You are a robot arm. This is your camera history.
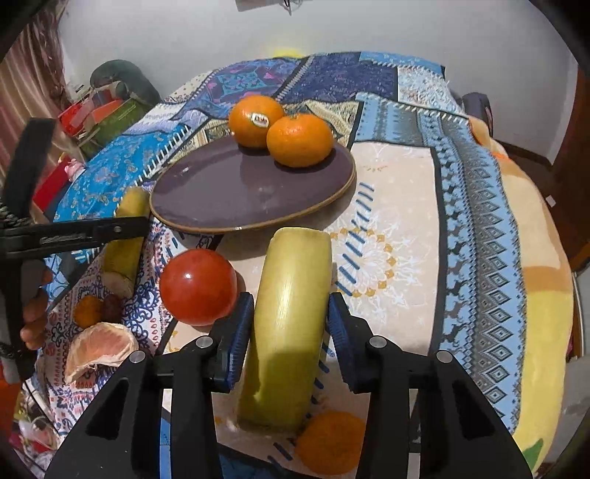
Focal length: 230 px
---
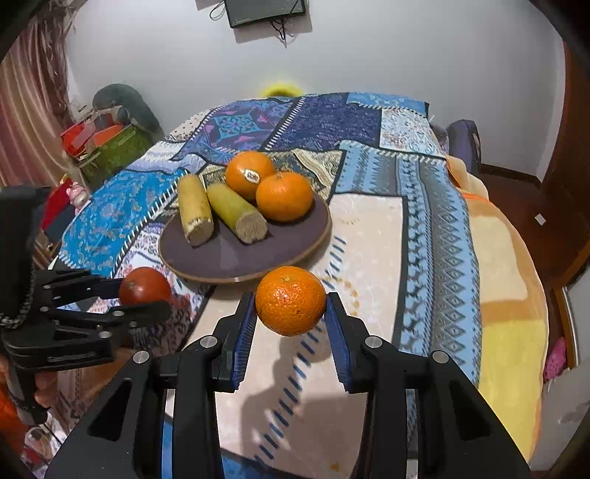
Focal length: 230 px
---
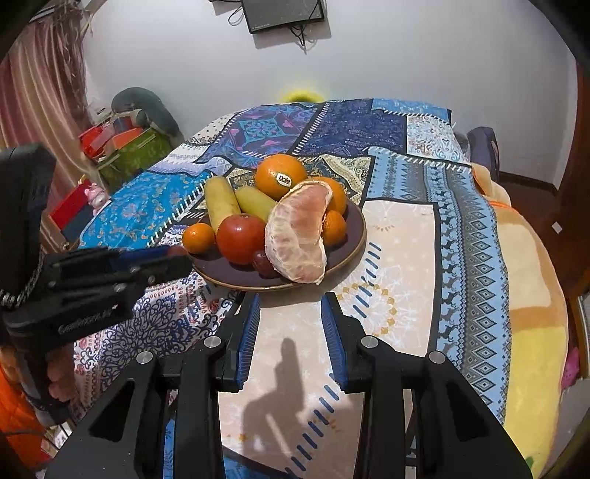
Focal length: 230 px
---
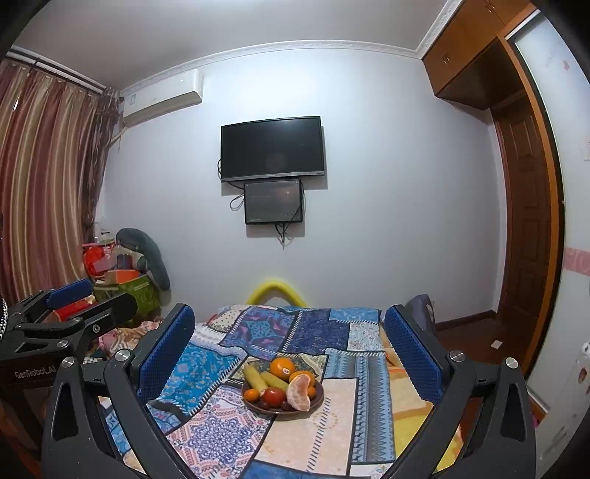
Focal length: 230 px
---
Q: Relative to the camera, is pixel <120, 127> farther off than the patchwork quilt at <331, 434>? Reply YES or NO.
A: YES
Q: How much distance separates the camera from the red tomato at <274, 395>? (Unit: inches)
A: 16.1 inches
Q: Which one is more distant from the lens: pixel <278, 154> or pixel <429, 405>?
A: pixel <278, 154>
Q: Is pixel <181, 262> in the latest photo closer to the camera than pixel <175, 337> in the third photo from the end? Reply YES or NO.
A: NO
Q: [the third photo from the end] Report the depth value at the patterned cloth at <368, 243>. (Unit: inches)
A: 8.5 inches
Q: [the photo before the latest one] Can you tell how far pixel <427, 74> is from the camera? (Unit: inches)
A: 30.9 inches
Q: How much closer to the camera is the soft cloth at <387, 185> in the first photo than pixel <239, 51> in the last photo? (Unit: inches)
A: 49.2 inches
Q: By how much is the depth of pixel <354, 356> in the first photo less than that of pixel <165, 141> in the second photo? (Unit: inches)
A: 15.4 inches
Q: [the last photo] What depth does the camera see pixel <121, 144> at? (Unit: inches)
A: 64.5 inches
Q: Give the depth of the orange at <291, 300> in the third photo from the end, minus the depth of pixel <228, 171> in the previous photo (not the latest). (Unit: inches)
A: -10.8 inches
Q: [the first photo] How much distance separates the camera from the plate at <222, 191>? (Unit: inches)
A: 8.0 inches
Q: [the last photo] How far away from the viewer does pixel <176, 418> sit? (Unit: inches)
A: 13.1 inches
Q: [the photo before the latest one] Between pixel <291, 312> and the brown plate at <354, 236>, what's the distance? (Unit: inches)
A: 3.7 inches
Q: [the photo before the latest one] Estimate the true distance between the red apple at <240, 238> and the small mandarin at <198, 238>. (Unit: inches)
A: 2.0 inches
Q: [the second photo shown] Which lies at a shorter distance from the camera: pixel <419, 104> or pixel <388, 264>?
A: pixel <388, 264>
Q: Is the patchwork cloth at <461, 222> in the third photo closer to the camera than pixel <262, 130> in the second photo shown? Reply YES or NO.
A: YES
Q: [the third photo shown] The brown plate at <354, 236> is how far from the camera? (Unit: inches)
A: 8.4 inches
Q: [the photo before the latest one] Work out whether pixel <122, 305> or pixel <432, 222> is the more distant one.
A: pixel <432, 222>
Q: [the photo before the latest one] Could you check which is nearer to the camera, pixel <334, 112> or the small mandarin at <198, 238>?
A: the small mandarin at <198, 238>
